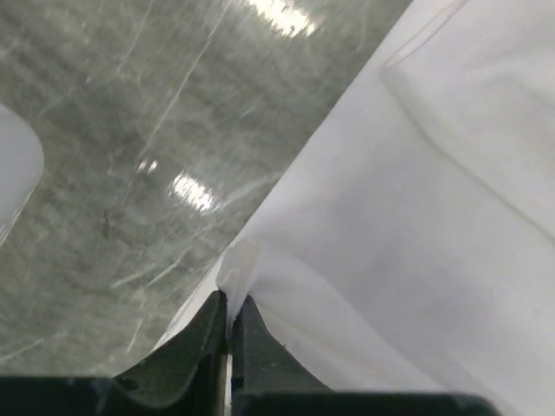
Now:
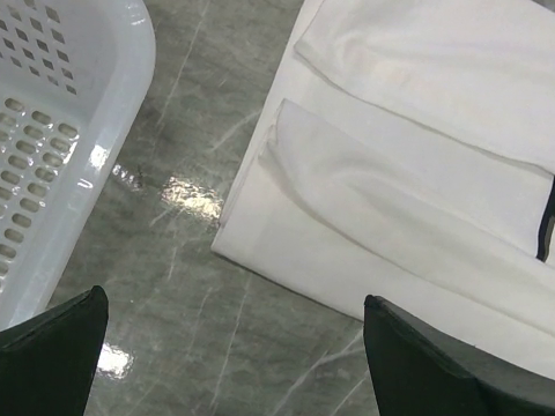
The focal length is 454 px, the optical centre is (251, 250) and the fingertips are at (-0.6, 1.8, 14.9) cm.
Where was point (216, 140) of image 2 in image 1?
[220, 199]
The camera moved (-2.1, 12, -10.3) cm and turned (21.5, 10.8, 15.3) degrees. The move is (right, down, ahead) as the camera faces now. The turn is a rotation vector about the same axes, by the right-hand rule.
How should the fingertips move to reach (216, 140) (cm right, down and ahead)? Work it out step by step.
Same point in image 1: (220, 199)
Lens distortion: small
Corrected for the turn = (220, 199) rotated by (-21.5, -10.8, -15.3) degrees = (140, 395)
Shift in y = 395 − 140 = 255 px
Pixels from centre = 395 − 250 = 145 px
Depth = (focal length × move down − pixels from centre × move ahead) / shift = (454 × 12 − 145 × (-10.3)) / 255 = (5448 − (-1493.5)) / 255 = 6941.5 / 255 = 27.2 cm
Right of the camera = (x − centre x) × depth / focal length = (216 − 251) × 27.2 / 454 = -2.1 cm
Down from the camera = (y − centre y) × depth / focal length = (140 − 250) × 27.2 / 454 = -6.6 cm
Offset = (right, down, depth) − fingertips = (-2.1, -6.6, 27.2) − (-0.6, 1.8, 14.9) = (-1.5, -8.4, 12.3) cm
Between the fingers? no
